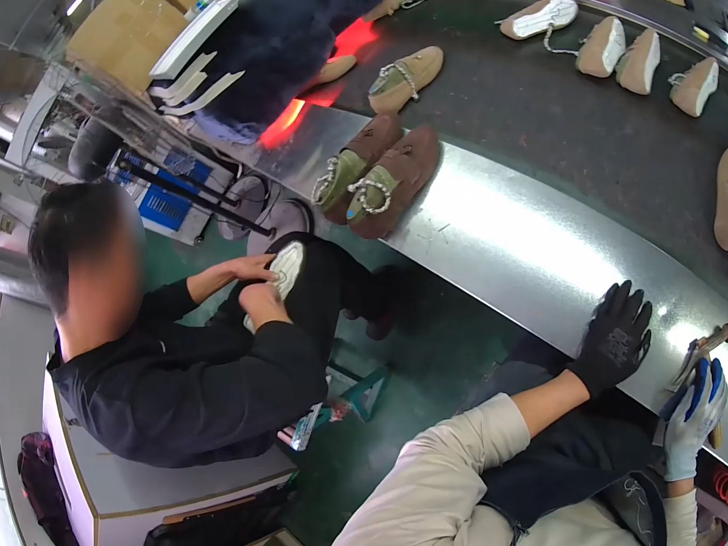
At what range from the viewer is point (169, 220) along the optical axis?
1.655 m

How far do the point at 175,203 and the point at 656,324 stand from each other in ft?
6.686

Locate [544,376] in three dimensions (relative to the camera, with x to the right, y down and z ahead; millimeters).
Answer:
(291, 169, 453)

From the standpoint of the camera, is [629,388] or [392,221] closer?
[629,388]

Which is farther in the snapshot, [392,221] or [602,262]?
[602,262]

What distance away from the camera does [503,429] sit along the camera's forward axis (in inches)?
13.63

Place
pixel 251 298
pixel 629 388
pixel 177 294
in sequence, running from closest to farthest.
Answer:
1. pixel 629 388
2. pixel 251 298
3. pixel 177 294

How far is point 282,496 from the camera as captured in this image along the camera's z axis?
3.771ft

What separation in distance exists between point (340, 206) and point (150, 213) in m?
1.532

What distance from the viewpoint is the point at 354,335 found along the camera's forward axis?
4.198 ft

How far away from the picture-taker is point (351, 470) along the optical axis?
1.165m

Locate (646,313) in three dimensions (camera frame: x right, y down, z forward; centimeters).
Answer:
(39.6, 5.9, 33.0)

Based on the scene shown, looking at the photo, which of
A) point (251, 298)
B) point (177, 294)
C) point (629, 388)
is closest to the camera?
point (629, 388)

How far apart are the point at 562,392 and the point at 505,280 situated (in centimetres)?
19.7

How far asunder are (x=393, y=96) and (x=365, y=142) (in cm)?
17.0

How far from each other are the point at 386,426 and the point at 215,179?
5.166 feet

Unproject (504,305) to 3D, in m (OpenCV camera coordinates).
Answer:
(0.218, 0.051, 0.475)

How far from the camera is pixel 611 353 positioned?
329 millimetres

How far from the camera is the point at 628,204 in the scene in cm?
42.2

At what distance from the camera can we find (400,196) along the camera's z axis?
0.561 meters

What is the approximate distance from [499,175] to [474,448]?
0.437m

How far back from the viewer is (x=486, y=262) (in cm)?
49.1
